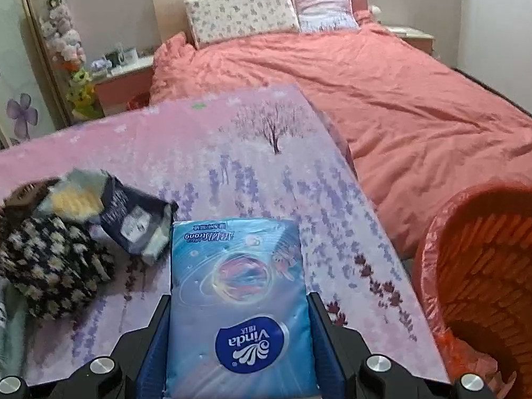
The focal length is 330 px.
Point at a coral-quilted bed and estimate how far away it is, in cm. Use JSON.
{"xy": [402, 105], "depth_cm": 91.9}
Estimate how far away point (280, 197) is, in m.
0.260
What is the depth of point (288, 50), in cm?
150.2
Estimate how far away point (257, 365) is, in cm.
9.5
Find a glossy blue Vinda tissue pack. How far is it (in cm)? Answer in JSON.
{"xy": [240, 301], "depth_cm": 10.6}
